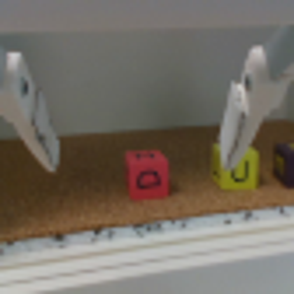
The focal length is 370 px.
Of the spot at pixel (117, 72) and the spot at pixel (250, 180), the spot at pixel (250, 180) is lower.
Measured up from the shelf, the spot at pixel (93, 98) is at 48 mm.
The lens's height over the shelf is 160 mm.
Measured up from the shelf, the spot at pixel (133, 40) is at 132 mm.
